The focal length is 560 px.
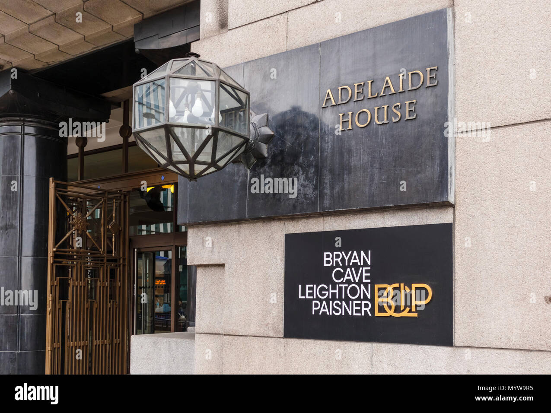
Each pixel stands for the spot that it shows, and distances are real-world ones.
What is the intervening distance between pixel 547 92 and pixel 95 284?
8158mm

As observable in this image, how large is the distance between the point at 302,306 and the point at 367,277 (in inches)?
28.4

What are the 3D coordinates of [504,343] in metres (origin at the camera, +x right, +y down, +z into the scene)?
(1.65, 0.98, 4.06)

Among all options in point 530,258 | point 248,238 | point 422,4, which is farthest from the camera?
point 248,238

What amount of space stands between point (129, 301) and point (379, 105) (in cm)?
716

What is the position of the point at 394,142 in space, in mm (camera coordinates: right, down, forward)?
(985, -532, 4686)

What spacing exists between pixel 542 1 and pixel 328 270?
2.70 metres

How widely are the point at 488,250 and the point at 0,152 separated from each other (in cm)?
807

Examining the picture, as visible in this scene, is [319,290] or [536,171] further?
[319,290]

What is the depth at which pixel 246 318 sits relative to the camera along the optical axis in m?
5.55

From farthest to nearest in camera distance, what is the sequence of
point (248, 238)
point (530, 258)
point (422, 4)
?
1. point (248, 238)
2. point (422, 4)
3. point (530, 258)

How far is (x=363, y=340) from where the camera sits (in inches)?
186

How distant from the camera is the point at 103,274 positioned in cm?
1000

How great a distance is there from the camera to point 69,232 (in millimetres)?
9405

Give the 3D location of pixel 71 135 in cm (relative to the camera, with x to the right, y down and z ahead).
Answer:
(-367, -128, 1015)

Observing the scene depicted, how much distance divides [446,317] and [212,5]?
425cm

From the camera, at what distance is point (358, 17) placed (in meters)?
5.15

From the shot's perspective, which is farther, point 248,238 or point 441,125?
point 248,238

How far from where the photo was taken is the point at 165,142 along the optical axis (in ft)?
15.2

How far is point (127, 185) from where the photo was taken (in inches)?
411

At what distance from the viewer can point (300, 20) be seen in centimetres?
557

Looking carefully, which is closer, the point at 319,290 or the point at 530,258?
the point at 530,258

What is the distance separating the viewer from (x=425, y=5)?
474cm
